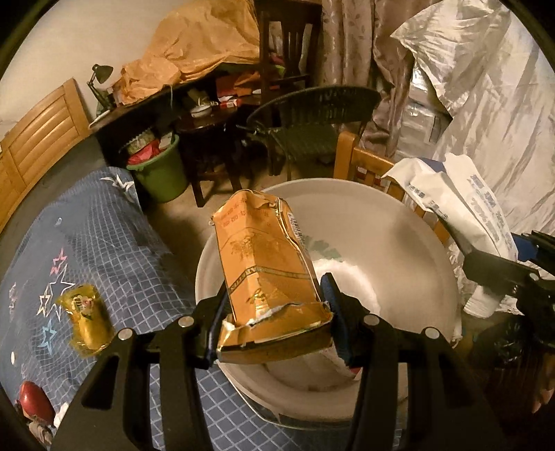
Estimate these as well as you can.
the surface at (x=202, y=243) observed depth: 0.935 m.
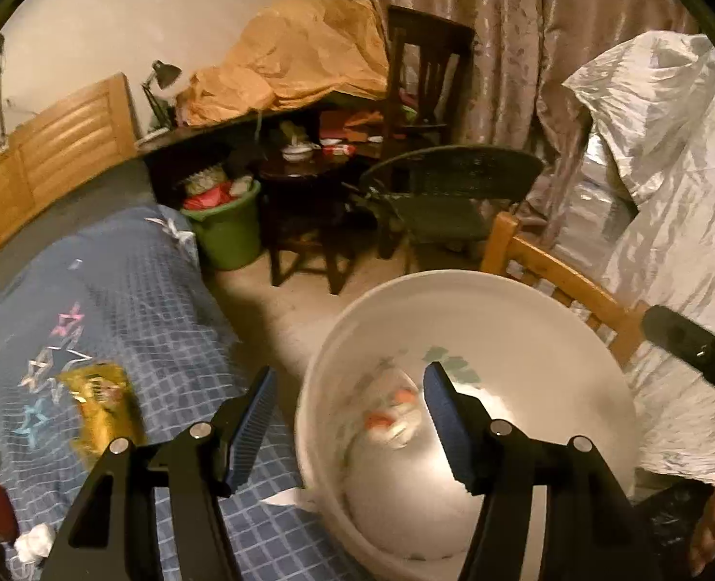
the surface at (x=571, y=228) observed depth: 0.580 m.
